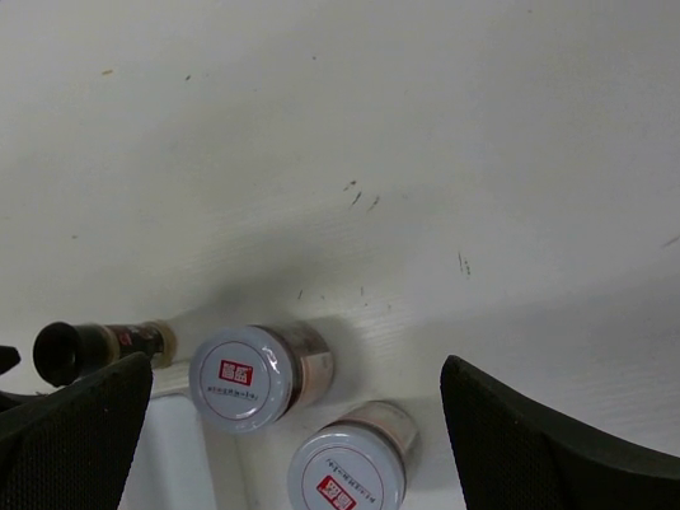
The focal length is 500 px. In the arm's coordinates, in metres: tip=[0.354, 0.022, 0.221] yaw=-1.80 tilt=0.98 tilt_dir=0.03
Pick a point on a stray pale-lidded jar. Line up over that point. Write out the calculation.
Stray pale-lidded jar: at (253, 374)
Spot straight below the gripper: (412, 346)
Error right in the picture ≈ -0.071 m
Error up in the picture ≈ -0.014 m
Picture right, in the arm's axes = (cos(yaw), sin(yaw)) = (cos(-1.80), sin(-1.80)) = (-0.227, -0.974)
Picture up, in the arm's axes = (-sin(yaw), cos(yaw)) = (0.974, -0.227)
Move = error right * picture right + error up * picture up = -0.071 * (-0.227, -0.974) + (-0.014) * (0.974, -0.227) = (0.002, 0.072) m
Goal = tip + move = (0.354, 0.022) + (0.002, 0.072) = (0.356, 0.094) m
Length of the move = sqrt(0.002^2 + 0.072^2) = 0.072 m
Already lined up (within 0.02 m)? 0.072 >= 0.02, so no
